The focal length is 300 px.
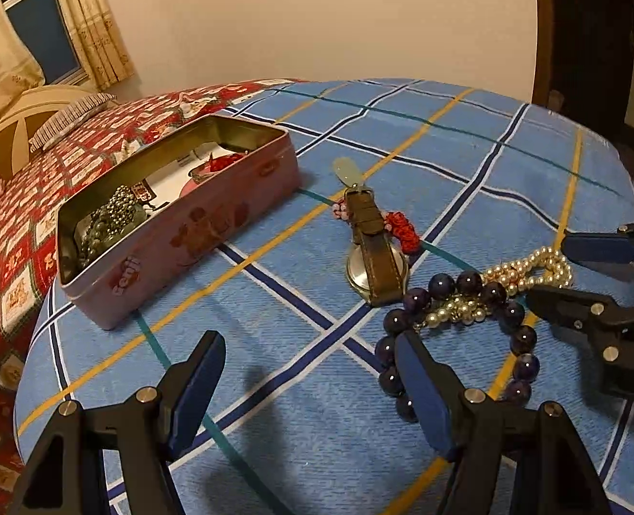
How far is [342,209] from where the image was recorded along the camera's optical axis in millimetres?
201

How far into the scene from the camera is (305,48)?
127.8 centimetres

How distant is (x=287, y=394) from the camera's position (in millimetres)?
125

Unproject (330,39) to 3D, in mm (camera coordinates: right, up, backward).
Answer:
(77, 1072, -1164)

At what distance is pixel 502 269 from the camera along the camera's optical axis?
141mm

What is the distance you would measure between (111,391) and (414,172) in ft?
0.87

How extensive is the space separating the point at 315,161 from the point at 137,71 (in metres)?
2.39

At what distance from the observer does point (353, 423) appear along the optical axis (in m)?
0.11

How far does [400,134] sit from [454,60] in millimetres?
1075

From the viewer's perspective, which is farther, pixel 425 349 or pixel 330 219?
pixel 330 219

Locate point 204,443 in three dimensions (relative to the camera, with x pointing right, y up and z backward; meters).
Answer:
(-0.051, -0.086, -0.109)

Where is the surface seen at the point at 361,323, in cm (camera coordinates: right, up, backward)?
(2.3, -3.3, -14.6)

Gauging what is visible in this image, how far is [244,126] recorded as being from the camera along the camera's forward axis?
25.3 cm

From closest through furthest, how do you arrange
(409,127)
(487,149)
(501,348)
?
(501,348)
(487,149)
(409,127)

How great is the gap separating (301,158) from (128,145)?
0.36 metres

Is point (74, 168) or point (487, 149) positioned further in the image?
point (74, 168)

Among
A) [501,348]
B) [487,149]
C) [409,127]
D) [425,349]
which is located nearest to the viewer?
[425,349]

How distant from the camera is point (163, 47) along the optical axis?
1.70 meters

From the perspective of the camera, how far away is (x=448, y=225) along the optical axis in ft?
0.59

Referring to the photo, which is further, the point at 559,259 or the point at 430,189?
the point at 430,189

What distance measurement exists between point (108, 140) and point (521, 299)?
0.86 meters

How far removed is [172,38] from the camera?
1.66 metres

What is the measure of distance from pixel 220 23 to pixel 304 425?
211.5 cm
